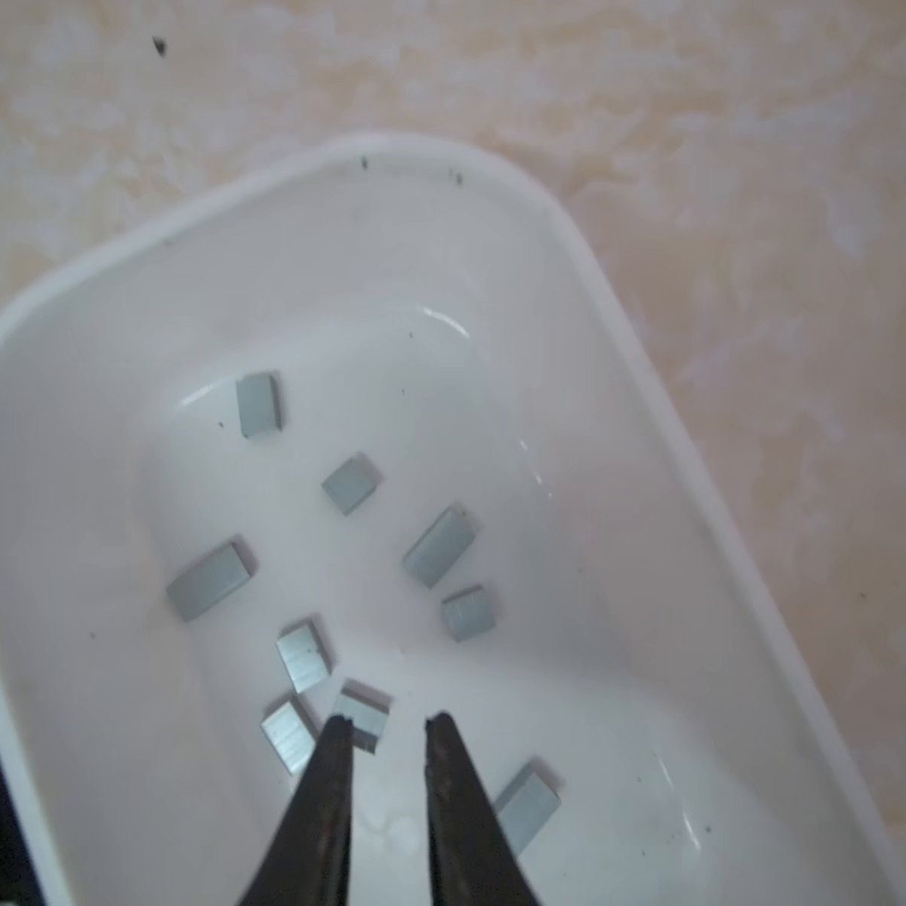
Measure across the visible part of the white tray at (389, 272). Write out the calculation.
Real size ≈ 16.4 cm
Edges: (3, 765), (711, 482)
Size in the image = √((711 - 3)² + (765 - 482)²) = 762 px
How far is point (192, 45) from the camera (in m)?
0.20
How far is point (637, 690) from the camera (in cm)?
16.5
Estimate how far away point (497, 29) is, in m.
0.20
